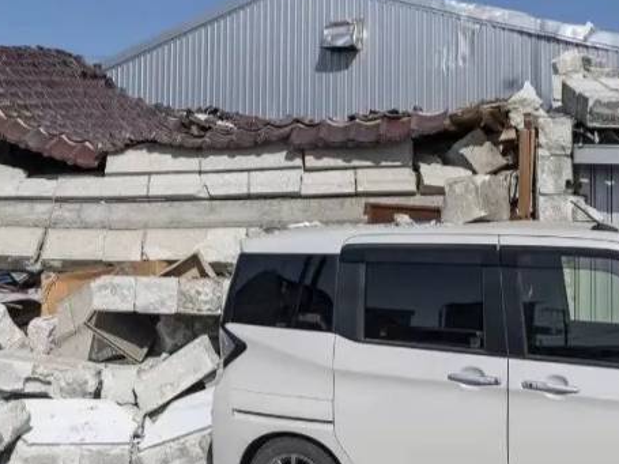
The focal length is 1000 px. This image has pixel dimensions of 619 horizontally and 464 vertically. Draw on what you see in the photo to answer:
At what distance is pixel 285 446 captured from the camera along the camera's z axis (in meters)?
6.15

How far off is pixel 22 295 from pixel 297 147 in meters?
3.47

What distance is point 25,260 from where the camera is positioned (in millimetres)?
11111

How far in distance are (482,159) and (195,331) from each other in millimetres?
3313

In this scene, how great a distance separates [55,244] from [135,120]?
3.74 m

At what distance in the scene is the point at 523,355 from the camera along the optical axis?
5.46 m

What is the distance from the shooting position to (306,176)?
10606mm

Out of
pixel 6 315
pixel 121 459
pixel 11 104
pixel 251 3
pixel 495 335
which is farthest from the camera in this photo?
pixel 251 3

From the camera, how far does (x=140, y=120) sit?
47.6 feet

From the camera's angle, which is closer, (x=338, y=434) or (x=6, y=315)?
(x=338, y=434)

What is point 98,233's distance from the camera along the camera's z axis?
11.1 m

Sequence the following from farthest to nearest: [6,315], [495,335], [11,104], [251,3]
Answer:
[251,3] > [11,104] > [6,315] > [495,335]

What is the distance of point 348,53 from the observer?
48.6 feet

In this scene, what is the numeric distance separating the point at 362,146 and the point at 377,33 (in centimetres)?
465

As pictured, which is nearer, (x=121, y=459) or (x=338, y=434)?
(x=338, y=434)

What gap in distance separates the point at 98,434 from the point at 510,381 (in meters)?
3.44

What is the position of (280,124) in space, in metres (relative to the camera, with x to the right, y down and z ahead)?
(-0.33, -1.26, 11.62)

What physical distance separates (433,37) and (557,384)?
31.6ft

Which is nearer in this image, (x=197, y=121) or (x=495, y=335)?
(x=495, y=335)

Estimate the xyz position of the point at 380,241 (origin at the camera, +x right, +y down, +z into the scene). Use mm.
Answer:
(426, 57, 6031)

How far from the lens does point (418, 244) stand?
19.3ft

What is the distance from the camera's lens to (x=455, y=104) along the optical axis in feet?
46.0

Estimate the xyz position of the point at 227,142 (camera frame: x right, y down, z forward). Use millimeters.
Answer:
(-918, -1010, 11156)
